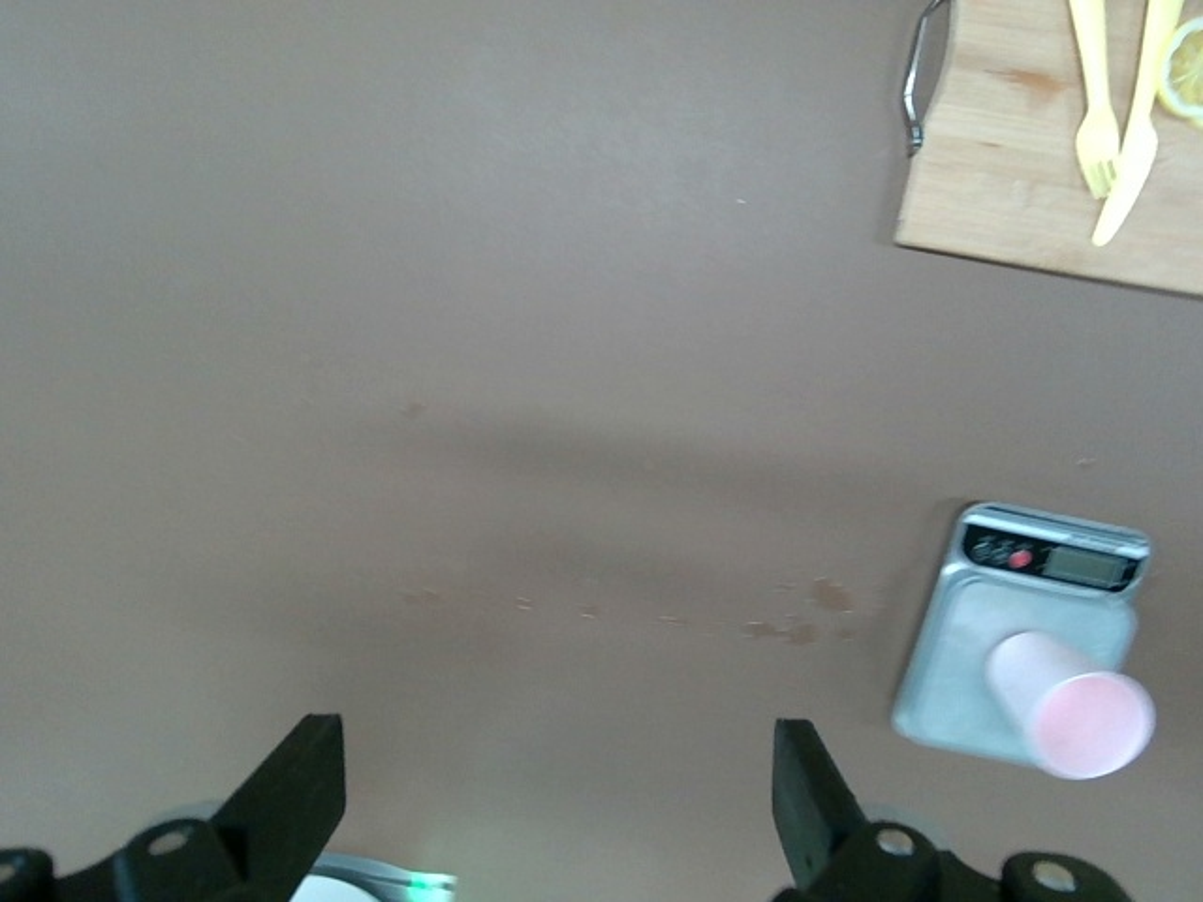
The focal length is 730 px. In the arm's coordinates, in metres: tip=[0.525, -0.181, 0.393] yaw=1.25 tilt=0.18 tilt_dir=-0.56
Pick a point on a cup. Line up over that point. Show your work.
Cup: pixel (1083, 718)
Going straight down, the gripper lands at: (616, 400)
Gap right in the image ≈ 0.296 m
Gap up in the image ≈ -0.182 m
Image right, in the arm's axes = (cos(yaw), sin(yaw)) = (cos(1.25), sin(1.25)) = (0.315, 0.949)
Image up, in the arm's axes = (-sin(yaw), cos(yaw)) = (-0.949, 0.315)
Move = gap right × image right + gap up × image up = 0.296 × (0.315, 0.949) + (-0.182) × (-0.949, 0.315) = (0.266, 0.224) m
Target = tip + move = (0.525, -0.181) + (0.266, 0.224) = (0.791, 0.043) m
Distance to move = √(0.266² + 0.224²) = 0.348 m
Already lined up (within 0.02 m)? 0.348 ≥ 0.02, so no
